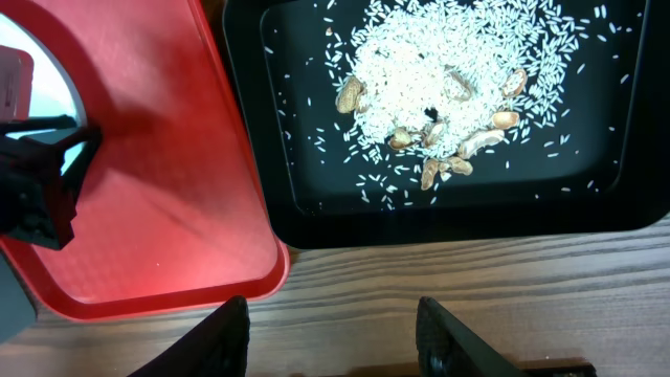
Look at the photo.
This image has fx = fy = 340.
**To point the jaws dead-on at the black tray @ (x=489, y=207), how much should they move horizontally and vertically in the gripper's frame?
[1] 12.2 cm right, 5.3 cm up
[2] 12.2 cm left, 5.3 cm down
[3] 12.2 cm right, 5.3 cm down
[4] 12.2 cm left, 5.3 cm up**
3

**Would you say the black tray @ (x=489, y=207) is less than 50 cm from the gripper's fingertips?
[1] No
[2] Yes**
2

